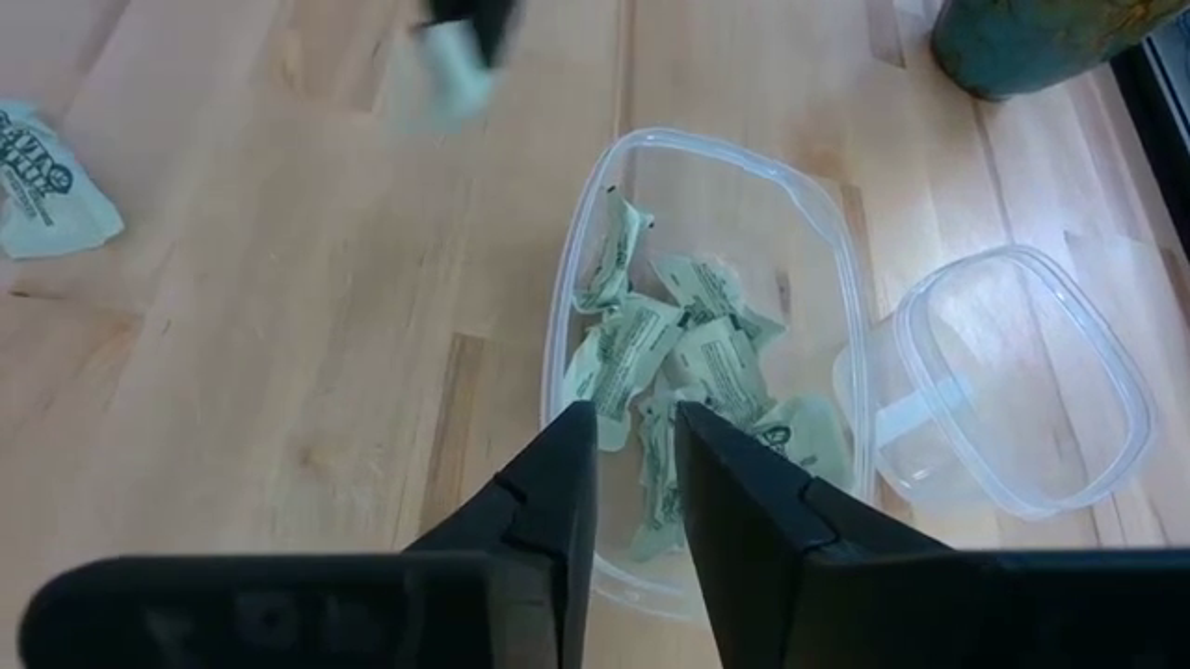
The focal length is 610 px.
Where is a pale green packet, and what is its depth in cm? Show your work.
Pixel: (700, 285)
Opposite edges: (666, 257), (761, 346)
Size in the image = sqrt((761 - 666)**2 + (346 - 257)**2) = 130 px
Real size ~ 4.8 cm
Distance = focal length * real size / size in the image = 610 * 4.8 / 130 = 22.5 cm
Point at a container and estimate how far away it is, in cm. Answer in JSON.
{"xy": [1014, 407], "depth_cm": 26.4}
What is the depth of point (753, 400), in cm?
20.7
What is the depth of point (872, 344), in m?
0.248
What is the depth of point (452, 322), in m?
0.202
